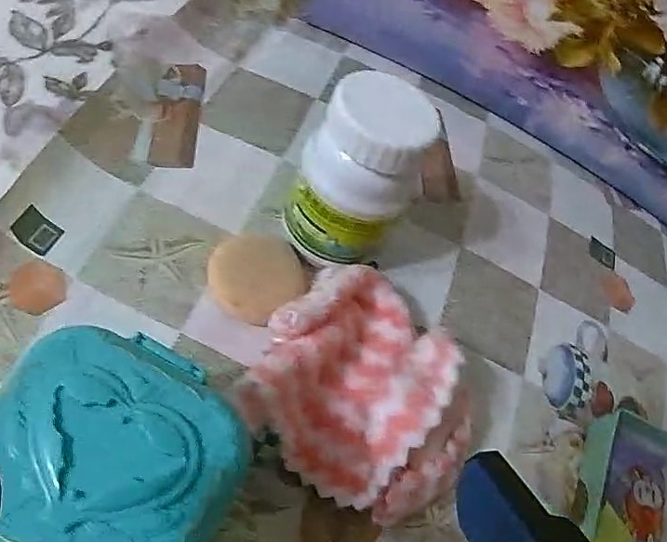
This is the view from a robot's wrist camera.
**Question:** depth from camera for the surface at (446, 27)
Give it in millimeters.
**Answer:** 413 mm

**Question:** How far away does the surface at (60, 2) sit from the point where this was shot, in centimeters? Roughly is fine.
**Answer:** 38 cm

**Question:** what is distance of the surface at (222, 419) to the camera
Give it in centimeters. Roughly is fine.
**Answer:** 17 cm

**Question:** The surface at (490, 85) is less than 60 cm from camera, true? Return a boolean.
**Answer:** true

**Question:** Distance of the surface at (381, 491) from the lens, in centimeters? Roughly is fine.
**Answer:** 23 cm

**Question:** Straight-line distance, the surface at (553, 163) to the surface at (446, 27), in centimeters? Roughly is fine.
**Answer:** 14 cm

